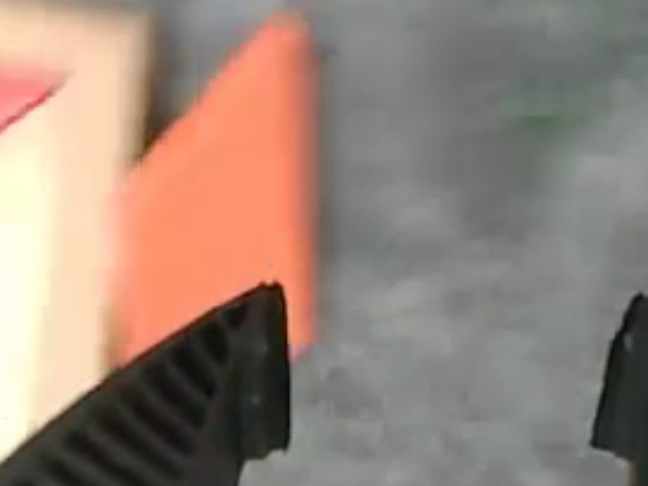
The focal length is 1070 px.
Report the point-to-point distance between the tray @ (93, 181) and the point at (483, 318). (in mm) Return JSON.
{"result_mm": 61}
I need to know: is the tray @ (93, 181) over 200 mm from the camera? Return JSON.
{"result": false}
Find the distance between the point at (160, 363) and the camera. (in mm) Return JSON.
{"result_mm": 112}
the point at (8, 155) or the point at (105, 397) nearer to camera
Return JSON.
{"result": "point at (105, 397)"}
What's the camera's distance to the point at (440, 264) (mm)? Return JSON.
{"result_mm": 161}
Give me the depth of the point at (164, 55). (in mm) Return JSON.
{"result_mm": 151}
